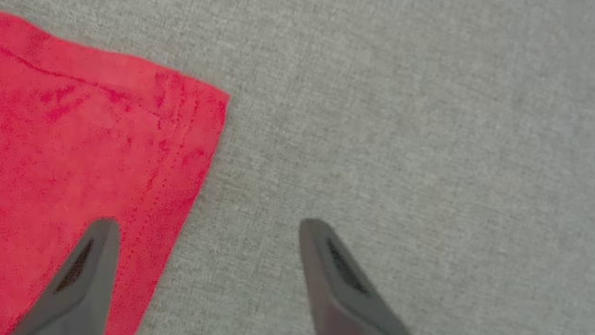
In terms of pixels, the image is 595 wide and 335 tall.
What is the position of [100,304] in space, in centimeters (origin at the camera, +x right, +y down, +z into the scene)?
(-3.8, 2.7, 8.2)

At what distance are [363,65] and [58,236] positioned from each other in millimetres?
131

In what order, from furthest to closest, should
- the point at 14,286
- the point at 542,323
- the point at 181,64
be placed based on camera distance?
the point at 542,323 > the point at 181,64 > the point at 14,286

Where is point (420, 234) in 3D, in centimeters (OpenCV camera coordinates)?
(4.7, 2.7, 19.0)

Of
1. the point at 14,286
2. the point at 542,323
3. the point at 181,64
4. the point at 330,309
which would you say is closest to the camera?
the point at 330,309

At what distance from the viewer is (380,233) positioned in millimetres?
184

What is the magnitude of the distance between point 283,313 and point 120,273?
6.2cm

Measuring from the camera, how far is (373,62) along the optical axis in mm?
190

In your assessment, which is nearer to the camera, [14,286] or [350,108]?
[14,286]

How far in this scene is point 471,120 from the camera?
0.203 meters

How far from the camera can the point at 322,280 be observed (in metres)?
0.091

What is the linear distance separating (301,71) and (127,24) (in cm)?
6.7

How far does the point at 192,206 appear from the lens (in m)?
0.160

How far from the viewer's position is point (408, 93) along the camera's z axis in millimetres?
194

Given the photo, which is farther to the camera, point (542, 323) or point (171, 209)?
point (542, 323)

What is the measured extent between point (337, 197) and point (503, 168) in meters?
0.074

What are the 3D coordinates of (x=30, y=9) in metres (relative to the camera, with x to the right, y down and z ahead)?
(-0.093, -0.056, 0.148)

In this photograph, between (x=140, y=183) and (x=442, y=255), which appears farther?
(x=442, y=255)

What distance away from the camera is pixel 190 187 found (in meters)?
0.160

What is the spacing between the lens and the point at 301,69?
7.07 inches

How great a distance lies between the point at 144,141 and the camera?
0.509 ft

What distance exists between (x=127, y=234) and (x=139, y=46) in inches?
2.67
